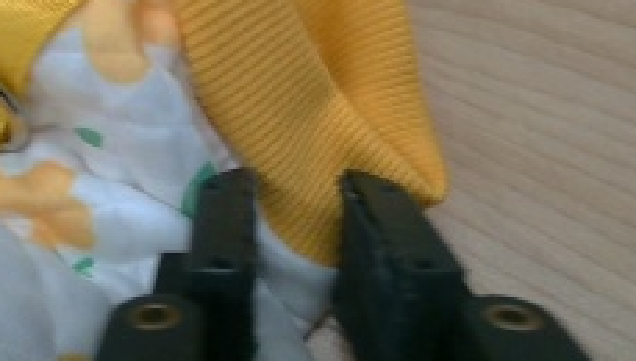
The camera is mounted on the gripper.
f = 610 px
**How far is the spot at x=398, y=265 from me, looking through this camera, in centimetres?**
7.3cm.

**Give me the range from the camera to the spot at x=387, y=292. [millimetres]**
75mm.

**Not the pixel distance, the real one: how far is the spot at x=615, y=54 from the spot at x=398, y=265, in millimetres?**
92mm.

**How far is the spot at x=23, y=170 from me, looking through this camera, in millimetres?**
84mm.

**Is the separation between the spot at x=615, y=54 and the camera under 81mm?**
No.

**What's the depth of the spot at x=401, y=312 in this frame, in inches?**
2.9in.

